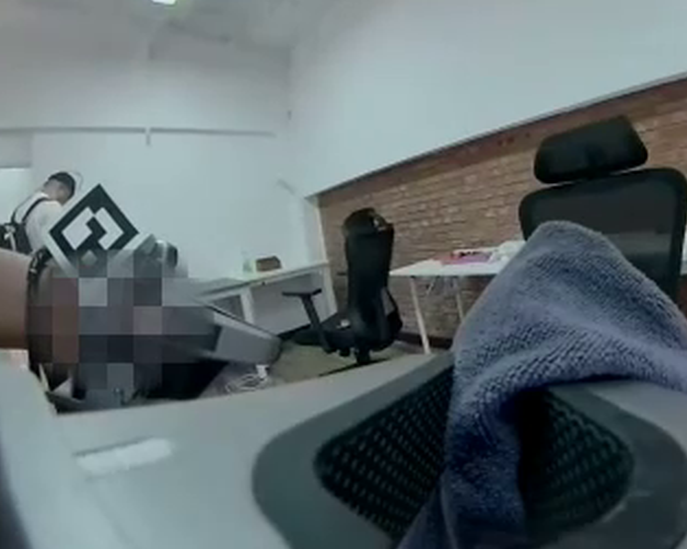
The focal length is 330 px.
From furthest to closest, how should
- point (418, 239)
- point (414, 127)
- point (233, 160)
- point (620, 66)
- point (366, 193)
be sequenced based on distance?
point (233, 160)
point (366, 193)
point (418, 239)
point (414, 127)
point (620, 66)

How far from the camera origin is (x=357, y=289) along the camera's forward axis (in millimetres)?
1876

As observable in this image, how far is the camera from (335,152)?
2.923 meters

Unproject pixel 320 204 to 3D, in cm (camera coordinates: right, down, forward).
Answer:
(-26.2, -72.9, 363.6)

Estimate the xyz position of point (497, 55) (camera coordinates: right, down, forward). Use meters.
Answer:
(0.738, -1.156, 1.366)

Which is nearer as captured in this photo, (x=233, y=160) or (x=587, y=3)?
(x=587, y=3)

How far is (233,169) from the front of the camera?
134.04 inches

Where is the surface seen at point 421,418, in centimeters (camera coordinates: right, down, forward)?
(2.0, 4.2, 9.5)

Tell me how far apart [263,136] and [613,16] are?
3377 millimetres

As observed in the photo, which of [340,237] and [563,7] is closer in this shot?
[563,7]

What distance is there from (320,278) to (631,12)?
3.370 meters

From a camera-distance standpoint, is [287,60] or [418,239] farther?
[287,60]

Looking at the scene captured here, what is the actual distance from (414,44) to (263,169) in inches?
84.57

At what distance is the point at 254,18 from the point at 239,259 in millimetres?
2337

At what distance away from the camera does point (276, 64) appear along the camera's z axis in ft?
11.432

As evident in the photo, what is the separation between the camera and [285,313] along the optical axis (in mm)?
3655

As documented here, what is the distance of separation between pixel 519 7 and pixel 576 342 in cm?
191.2

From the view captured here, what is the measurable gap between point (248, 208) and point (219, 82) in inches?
52.49

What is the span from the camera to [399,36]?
196.1 centimetres

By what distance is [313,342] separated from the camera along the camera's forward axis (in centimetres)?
203.8

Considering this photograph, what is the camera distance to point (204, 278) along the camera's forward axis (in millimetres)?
3338

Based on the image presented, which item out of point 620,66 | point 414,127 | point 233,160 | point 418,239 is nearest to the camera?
point 620,66

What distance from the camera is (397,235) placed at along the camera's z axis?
2633mm
